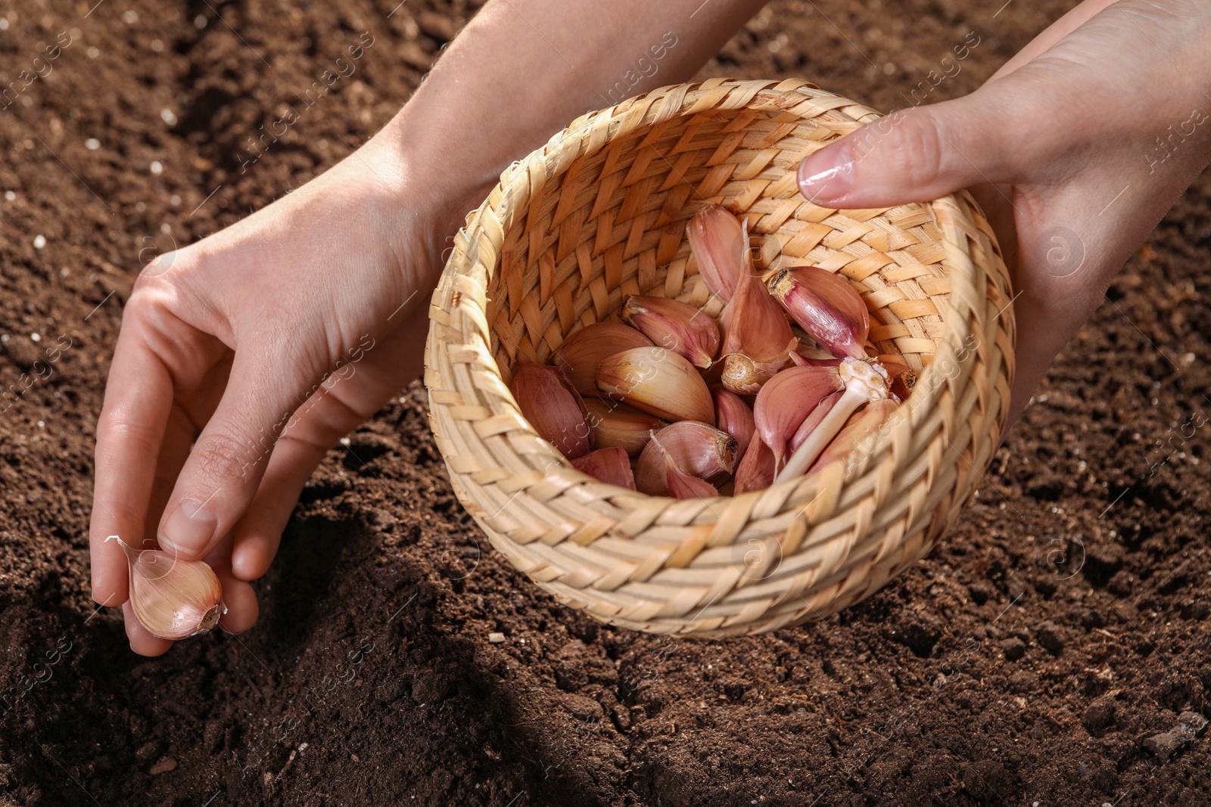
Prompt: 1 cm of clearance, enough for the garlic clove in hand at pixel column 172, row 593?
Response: Nope.

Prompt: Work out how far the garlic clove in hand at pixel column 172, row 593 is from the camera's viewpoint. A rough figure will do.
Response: Maybe 39 cm.

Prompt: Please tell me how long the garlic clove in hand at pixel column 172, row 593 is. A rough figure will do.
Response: It's about 4 cm long.

